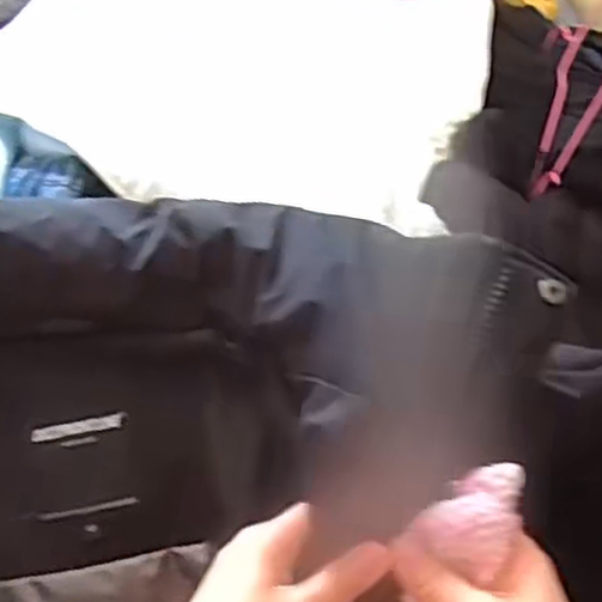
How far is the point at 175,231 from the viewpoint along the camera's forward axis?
490 mm

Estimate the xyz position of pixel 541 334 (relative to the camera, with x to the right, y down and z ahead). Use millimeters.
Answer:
(125, 17, 442)

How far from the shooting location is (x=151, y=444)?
0.506 metres

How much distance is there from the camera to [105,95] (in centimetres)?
87.1

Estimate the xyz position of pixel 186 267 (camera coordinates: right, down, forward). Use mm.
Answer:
(-64, -19, 482)

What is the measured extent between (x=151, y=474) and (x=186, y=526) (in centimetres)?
3.5

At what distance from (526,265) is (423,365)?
0.076 m

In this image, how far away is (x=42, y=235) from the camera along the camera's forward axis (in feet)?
1.628

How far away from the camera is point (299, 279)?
45.7cm

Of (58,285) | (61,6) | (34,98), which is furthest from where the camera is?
(61,6)

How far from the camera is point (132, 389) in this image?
0.504 metres

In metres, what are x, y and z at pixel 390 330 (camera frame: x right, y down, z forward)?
(0.046, 0.015, 0.444)

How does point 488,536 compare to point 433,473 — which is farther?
point 433,473

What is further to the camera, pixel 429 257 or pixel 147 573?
pixel 147 573

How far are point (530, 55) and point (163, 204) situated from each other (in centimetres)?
65.8

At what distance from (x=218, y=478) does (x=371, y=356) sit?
121 mm

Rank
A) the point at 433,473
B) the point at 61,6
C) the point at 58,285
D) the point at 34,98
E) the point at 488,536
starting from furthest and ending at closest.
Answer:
the point at 61,6
the point at 34,98
the point at 58,285
the point at 433,473
the point at 488,536

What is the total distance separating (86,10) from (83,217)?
719 mm

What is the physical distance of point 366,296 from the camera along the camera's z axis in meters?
0.449

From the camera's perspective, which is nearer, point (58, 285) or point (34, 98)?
point (58, 285)

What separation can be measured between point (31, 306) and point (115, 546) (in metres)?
0.143

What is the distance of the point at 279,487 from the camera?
480mm

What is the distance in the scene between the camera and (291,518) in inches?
16.16
